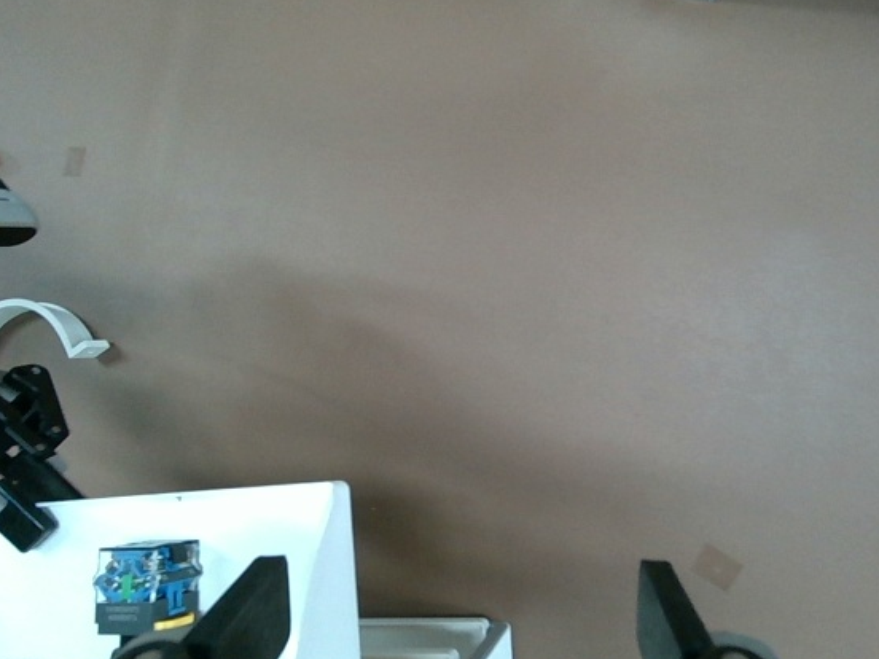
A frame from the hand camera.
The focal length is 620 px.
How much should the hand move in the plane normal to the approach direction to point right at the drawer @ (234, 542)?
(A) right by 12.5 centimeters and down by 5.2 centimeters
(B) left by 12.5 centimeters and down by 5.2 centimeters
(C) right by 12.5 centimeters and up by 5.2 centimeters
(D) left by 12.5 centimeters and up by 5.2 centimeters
B
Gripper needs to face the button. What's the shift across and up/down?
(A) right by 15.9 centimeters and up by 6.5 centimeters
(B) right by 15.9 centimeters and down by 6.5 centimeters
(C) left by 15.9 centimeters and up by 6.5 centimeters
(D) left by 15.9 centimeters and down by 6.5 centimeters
D
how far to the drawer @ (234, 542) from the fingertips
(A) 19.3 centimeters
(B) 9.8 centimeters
A
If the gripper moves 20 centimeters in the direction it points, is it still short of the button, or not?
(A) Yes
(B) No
B
